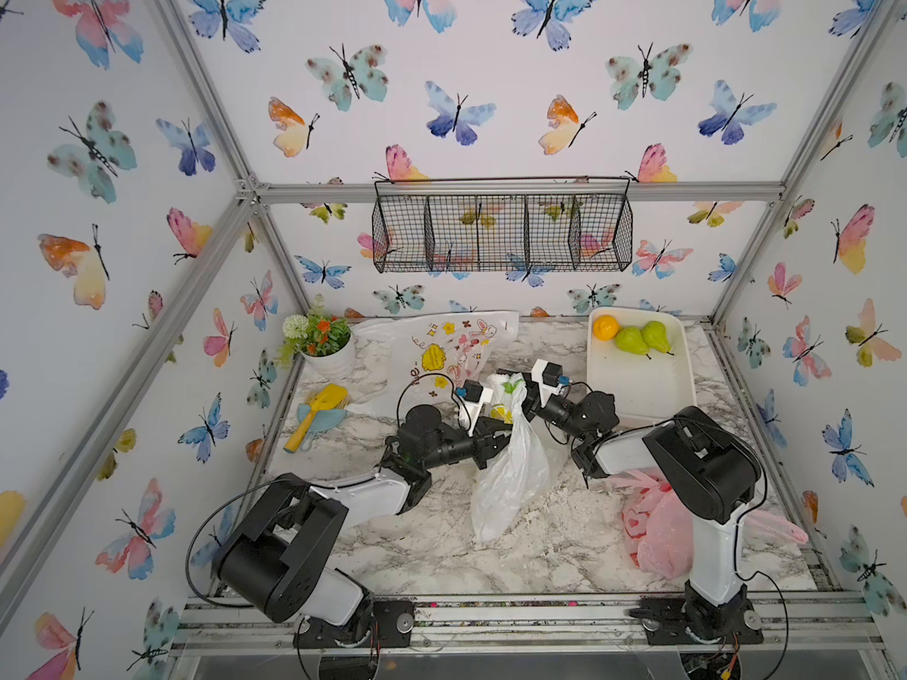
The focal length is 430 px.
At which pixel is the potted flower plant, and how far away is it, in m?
(325, 343), 1.011 m
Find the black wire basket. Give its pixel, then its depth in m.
(429, 225), 0.993 m
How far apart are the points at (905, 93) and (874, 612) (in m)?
0.881
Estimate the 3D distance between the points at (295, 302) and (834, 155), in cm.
129.1
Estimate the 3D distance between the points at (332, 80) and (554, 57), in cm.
41.5
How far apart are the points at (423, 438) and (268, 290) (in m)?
0.676
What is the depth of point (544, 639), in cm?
74.5
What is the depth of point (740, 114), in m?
0.851
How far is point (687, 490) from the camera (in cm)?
54.2
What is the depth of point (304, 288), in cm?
117.4
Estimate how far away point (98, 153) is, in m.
0.628
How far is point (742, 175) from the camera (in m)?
0.945
